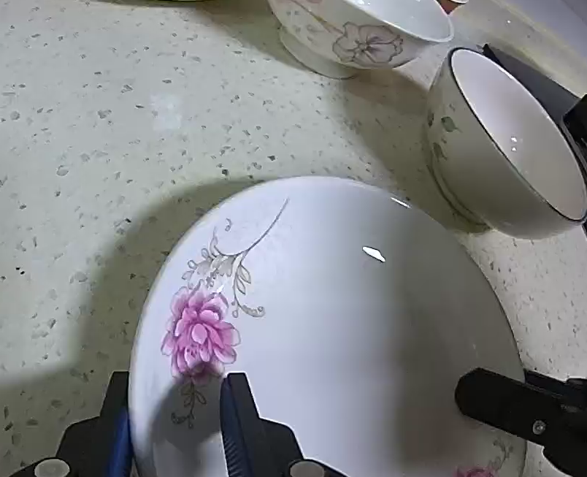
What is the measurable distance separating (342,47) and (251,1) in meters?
0.08

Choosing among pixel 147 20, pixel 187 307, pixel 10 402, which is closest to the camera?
pixel 10 402

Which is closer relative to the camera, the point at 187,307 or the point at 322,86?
the point at 187,307

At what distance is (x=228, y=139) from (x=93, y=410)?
4.23 inches

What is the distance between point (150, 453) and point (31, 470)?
0.121 feet

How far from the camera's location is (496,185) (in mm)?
168

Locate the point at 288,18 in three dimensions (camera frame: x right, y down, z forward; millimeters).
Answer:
(3, -100, 189)

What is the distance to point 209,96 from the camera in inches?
6.83

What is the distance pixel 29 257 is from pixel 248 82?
12.1cm

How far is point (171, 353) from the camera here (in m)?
0.11

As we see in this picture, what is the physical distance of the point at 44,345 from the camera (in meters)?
0.10

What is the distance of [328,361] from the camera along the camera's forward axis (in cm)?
14.2

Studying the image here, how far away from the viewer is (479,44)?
371mm

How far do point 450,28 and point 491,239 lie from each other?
0.11 m

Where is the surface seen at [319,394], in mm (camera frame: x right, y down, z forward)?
(10, 48, 136)

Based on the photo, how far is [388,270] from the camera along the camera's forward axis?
164 millimetres

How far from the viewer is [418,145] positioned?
224 millimetres

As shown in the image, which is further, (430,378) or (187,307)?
(430,378)

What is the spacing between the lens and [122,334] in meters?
0.11

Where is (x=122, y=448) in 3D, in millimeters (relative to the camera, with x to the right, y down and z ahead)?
(-34, 45, 82)

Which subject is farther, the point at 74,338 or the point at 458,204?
the point at 458,204

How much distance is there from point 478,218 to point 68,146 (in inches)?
7.15

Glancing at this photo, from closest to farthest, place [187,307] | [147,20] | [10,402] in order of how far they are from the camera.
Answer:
[10,402], [187,307], [147,20]
